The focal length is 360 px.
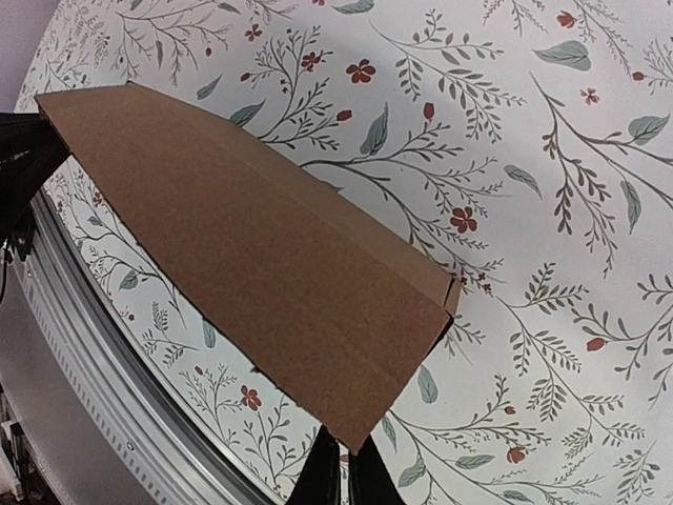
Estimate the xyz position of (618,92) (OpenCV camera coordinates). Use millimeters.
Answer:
(154, -87, 142)

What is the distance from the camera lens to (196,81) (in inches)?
9.47

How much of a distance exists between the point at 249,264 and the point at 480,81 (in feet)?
0.53

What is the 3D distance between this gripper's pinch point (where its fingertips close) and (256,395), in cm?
16.0

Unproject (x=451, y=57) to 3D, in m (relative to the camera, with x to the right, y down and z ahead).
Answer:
(0.064, -0.108, 0.175)

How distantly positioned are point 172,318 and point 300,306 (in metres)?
0.21

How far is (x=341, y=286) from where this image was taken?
3.68 inches

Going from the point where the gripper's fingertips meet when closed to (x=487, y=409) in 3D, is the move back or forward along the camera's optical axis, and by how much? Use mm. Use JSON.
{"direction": "forward", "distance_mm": 85}

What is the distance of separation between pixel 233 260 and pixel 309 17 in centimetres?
19.4

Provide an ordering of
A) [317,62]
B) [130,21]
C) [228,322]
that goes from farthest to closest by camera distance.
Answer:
[130,21] → [317,62] → [228,322]

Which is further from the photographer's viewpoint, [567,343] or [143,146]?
[567,343]

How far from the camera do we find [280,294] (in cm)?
8.7

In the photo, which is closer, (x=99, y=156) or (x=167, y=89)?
(x=99, y=156)

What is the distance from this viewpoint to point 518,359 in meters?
0.17

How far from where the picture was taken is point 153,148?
0.12 meters

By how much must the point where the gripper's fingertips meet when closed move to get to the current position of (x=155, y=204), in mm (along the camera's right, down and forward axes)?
(-54, -66, 1)

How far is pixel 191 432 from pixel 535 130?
339mm

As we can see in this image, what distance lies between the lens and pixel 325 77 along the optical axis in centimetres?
20.3

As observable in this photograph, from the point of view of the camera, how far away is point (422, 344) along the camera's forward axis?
0.09 metres

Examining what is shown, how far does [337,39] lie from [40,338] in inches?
20.24

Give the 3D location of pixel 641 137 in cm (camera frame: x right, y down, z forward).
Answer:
(16.5, -6.1, 13.9)

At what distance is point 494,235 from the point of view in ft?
0.57

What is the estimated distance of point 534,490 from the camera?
0.548ft

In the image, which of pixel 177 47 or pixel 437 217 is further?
pixel 177 47

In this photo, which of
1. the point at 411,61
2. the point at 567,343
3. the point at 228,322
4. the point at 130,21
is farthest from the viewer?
the point at 130,21

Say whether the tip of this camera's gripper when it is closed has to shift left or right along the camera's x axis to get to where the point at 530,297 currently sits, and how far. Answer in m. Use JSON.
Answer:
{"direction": "right", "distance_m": 0.099}

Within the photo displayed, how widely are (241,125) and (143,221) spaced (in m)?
0.16
